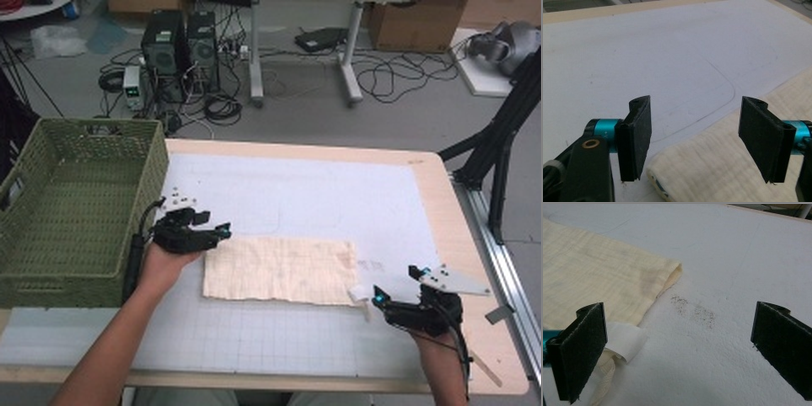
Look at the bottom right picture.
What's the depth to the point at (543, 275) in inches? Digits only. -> 8.0
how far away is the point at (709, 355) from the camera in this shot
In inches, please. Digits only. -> 6.0
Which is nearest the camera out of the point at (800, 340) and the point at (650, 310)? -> point at (800, 340)
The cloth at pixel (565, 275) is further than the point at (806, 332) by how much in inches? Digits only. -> 5.3
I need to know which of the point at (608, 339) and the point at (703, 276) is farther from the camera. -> point at (703, 276)
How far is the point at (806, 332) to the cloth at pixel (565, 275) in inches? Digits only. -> 9.0
